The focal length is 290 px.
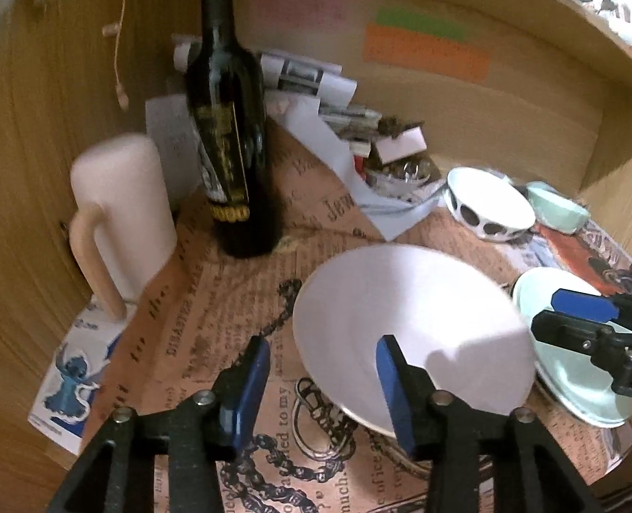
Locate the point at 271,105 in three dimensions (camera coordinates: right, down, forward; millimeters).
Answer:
(-46, -156, 266)

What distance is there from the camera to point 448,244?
13.12 inches

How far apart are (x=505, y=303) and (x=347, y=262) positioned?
0.414 ft

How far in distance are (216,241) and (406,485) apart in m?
0.298

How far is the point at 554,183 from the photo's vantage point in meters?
0.444

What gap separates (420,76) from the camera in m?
0.372

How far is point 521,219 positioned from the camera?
0.346 metres

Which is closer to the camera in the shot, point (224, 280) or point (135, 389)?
point (135, 389)

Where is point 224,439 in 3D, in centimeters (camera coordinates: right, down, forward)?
(-2.5, 4.8, 6.3)

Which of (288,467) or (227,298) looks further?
(227,298)

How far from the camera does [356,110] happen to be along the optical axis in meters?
0.335

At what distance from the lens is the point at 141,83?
0.227 m

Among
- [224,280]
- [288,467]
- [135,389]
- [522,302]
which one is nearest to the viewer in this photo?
[288,467]

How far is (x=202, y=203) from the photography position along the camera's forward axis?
1.014 ft

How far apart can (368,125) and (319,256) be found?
17.4 cm

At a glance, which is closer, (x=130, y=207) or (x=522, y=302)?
(x=130, y=207)

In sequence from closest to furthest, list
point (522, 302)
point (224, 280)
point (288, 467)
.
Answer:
point (288, 467)
point (522, 302)
point (224, 280)

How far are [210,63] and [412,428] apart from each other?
10.57 inches

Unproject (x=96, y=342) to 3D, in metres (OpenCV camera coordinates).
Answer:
(-0.180, 0.068, 0.177)

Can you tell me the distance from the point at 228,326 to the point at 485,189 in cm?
42.0

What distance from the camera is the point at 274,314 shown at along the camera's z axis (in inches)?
9.36

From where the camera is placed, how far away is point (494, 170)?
0.453m

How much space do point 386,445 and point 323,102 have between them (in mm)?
342
